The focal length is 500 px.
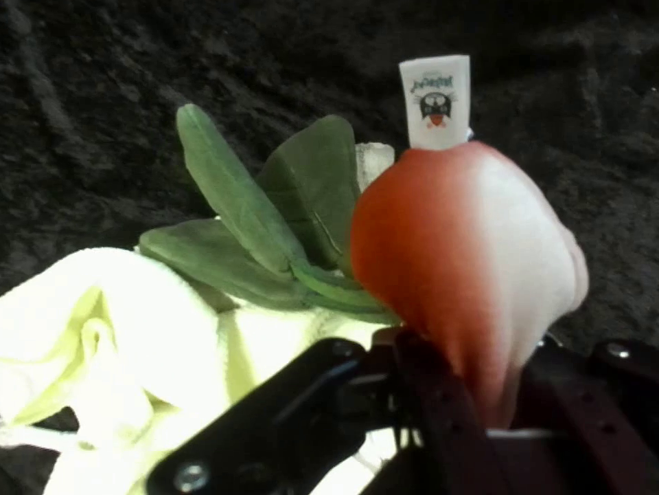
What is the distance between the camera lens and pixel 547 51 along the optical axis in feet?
0.852

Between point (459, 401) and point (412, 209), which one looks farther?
point (412, 209)

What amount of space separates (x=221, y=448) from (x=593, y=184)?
10.05 inches

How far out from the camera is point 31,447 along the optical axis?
0.345 m

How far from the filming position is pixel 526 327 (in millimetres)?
120

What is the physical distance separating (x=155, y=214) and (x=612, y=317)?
27.6 centimetres

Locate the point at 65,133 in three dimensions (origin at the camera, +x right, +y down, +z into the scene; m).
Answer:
(-0.153, -0.066, 0.302)

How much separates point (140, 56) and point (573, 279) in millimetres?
259

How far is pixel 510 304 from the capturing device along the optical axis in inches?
4.71

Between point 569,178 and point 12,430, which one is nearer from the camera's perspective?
point 569,178

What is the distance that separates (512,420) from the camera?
0.120 m

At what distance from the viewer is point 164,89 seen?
0.289 m

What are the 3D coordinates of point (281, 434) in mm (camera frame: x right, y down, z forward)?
(-9, 35, 95)

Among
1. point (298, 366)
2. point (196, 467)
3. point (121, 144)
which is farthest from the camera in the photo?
point (121, 144)

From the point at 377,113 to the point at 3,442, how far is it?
1.016 ft

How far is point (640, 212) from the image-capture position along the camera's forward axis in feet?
0.892

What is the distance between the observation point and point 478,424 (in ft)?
0.289
